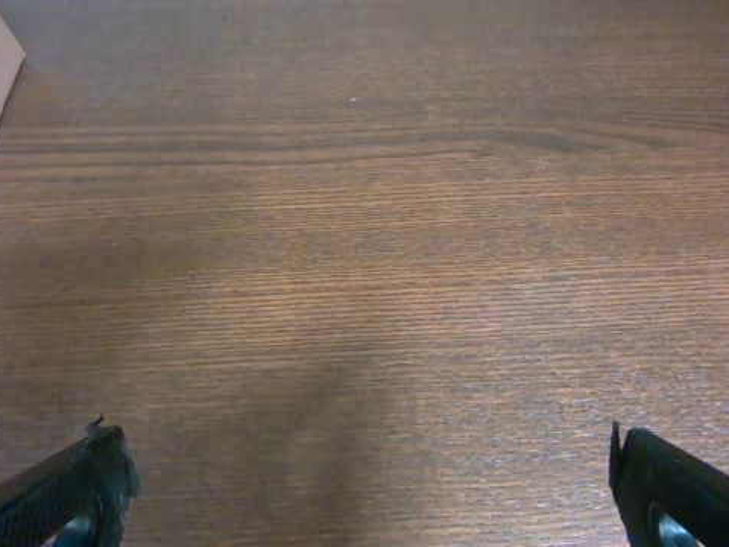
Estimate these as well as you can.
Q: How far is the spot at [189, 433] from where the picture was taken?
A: It's about 0.181 meters away.
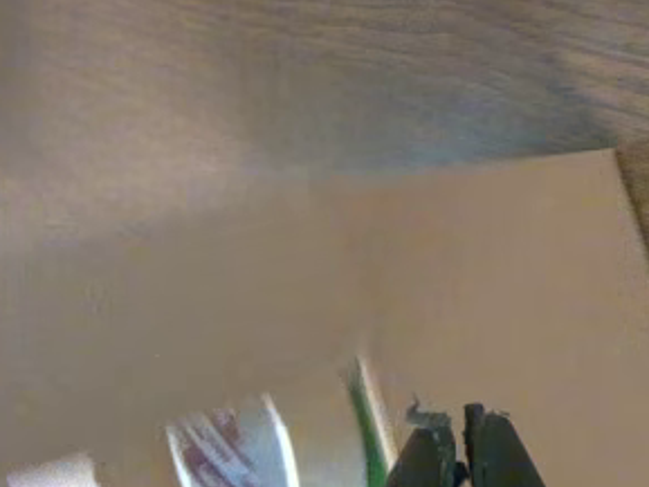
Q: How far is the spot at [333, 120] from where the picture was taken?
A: It's about 0.311 meters away.
